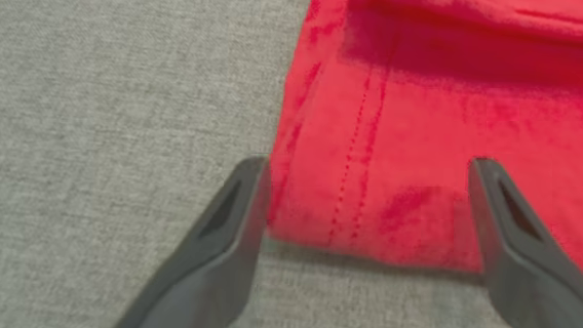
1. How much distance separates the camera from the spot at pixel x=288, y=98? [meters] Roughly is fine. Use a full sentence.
The spot at pixel x=288, y=98 lies at roughly 0.14 m from the camera.
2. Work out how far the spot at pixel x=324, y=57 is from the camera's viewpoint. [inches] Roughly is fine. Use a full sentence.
Looking through the camera, the spot at pixel x=324, y=57 is about 6 in away.
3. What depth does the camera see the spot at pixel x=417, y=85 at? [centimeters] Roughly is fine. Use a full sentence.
From the viewpoint of this photo, the spot at pixel x=417, y=85 is 14 cm away.
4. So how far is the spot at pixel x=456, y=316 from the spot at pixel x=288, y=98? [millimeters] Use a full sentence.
The distance of the spot at pixel x=456, y=316 from the spot at pixel x=288, y=98 is about 71 mm.
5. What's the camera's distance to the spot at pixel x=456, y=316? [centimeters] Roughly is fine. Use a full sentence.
The camera sees the spot at pixel x=456, y=316 at a depth of 11 cm.
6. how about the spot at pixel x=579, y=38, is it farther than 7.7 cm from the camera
yes
